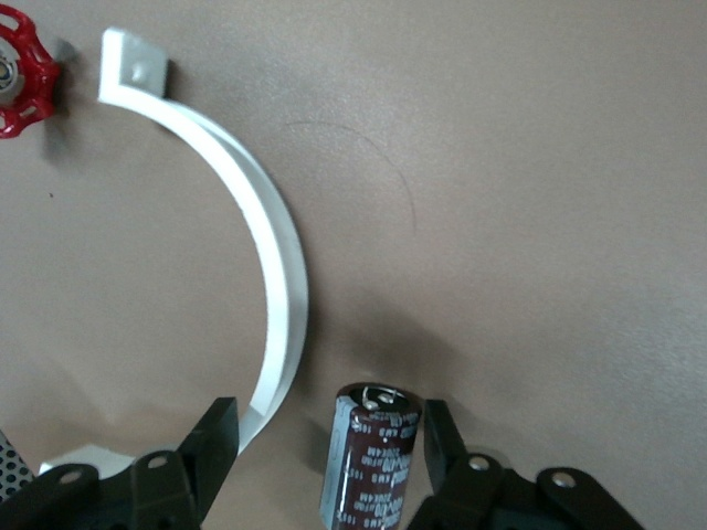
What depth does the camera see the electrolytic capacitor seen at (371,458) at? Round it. Roughly 14 cm
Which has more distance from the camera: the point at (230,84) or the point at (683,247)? The point at (230,84)
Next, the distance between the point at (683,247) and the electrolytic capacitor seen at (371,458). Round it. Roughly 12 cm
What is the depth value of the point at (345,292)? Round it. Roughly 16 cm
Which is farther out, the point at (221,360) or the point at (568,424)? The point at (221,360)
